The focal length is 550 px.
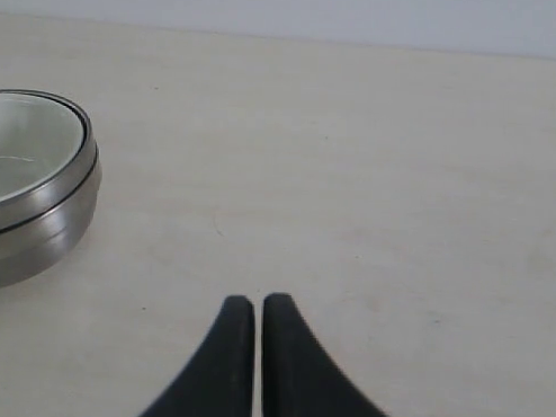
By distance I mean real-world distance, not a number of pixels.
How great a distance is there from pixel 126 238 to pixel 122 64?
0.293 metres

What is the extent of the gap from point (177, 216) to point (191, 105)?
6.71 inches

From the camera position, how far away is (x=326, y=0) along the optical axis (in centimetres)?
63.6

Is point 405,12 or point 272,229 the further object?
point 405,12

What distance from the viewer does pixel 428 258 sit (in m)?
0.376

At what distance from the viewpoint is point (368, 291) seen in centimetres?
35.1

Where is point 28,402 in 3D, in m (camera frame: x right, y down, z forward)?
(-0.126, 0.098, 0.283)

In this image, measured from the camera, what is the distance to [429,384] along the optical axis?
0.301 m

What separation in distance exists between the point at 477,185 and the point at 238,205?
190 millimetres

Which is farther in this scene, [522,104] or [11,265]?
[522,104]

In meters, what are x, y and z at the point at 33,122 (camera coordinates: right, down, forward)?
(-0.167, -0.059, 0.375)

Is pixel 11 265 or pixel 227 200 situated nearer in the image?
pixel 11 265

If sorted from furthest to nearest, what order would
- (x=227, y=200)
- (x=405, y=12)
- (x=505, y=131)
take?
1. (x=405, y=12)
2. (x=505, y=131)
3. (x=227, y=200)

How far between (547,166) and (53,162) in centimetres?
38.6

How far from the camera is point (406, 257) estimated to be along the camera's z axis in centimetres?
37.6

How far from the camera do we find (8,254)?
30.7 cm

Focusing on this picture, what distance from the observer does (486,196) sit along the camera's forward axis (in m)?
0.432

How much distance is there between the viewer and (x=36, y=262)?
0.331 meters

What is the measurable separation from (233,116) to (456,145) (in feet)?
0.667

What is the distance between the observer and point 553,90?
57.8cm

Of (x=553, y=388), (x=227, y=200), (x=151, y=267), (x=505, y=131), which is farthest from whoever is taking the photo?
(x=505, y=131)

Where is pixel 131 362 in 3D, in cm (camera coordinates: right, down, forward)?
(-8.0, 8.3, 30.4)

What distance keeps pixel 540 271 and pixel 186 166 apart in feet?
0.891
